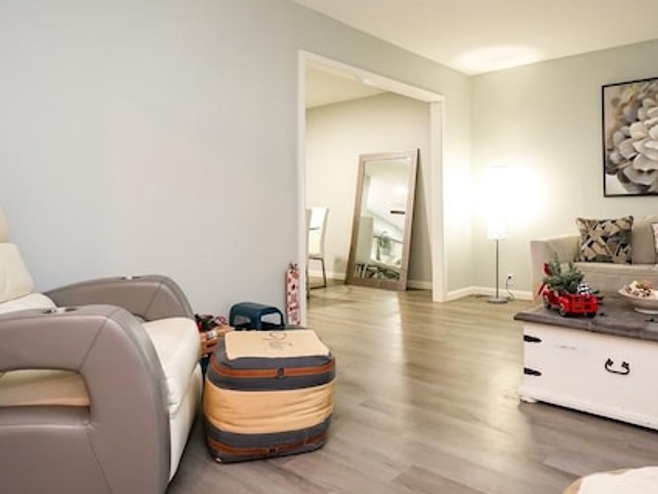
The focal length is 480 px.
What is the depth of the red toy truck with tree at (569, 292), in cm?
238.8
